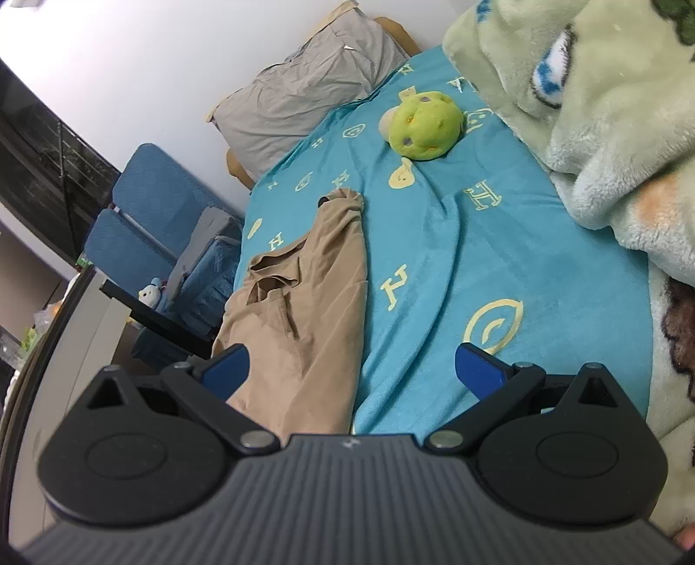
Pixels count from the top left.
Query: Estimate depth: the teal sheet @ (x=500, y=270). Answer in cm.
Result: 30.6
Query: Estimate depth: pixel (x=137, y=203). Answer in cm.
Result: 121.2
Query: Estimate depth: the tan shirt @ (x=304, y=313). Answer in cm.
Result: 44.6
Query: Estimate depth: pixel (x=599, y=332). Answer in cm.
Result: 20.4
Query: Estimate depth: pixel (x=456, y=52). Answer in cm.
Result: 29.8
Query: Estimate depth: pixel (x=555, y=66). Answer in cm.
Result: 17.1
